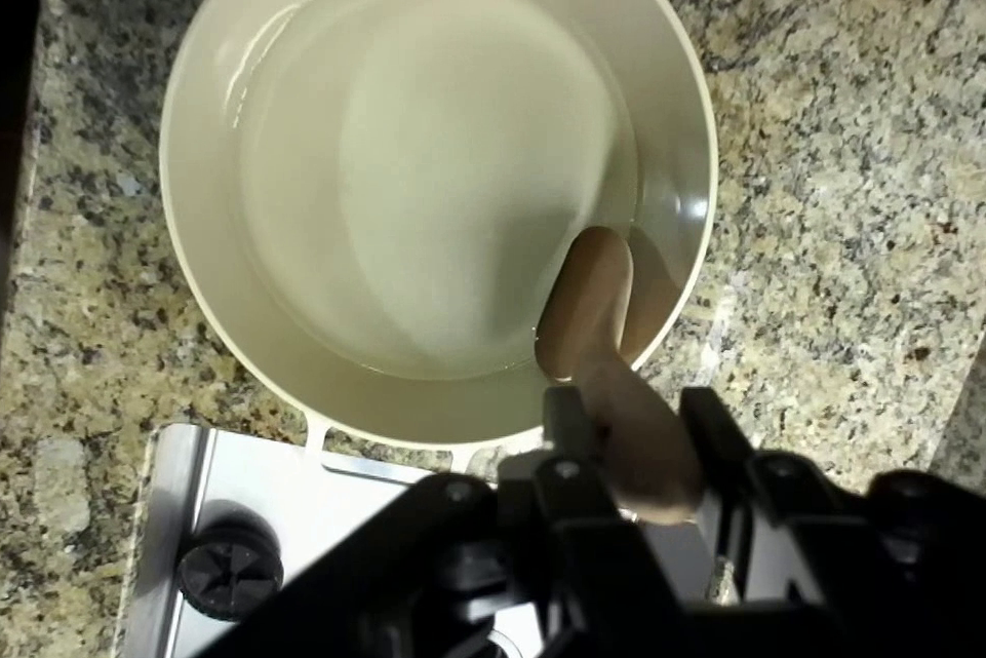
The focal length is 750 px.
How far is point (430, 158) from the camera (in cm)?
42.2
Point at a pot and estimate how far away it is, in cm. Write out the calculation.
Pixel: (181, 231)
Endpoints: (168, 229), (711, 229)
Size in the image = 711 − 168 = 543 px
Physical size ≈ 24.3 cm
Depth = focal length × physical size ÷ size in the image = 750 × 24.3 ÷ 543 = 33.6 cm
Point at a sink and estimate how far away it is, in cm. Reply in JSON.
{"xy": [303, 502], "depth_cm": 63.7}
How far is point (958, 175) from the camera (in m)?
0.482
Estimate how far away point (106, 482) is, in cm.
45.6
